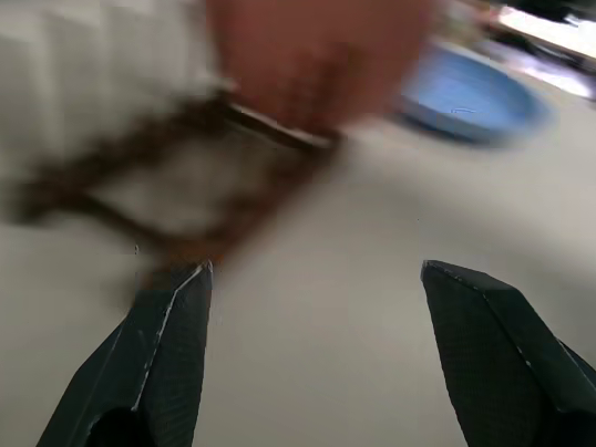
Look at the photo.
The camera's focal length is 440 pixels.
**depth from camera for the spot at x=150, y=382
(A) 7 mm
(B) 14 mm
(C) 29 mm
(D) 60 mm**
D

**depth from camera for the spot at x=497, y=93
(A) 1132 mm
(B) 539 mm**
B

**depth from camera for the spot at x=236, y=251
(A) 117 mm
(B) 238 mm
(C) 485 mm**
B

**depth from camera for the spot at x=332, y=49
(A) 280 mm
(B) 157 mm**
A

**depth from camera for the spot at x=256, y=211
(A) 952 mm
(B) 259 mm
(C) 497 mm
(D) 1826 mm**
B

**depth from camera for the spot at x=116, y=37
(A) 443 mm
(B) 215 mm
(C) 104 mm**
A

